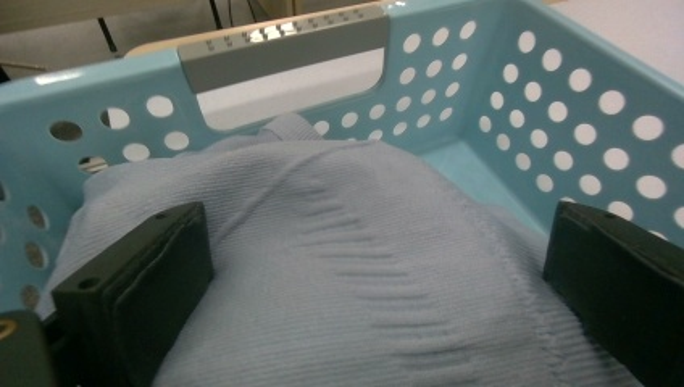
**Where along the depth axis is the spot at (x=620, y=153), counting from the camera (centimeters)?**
Roughly 13.1 centimetres

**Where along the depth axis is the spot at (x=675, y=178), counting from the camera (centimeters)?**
Roughly 11.8 centimetres

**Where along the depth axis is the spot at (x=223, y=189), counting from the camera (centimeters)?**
Roughly 9.8 centimetres

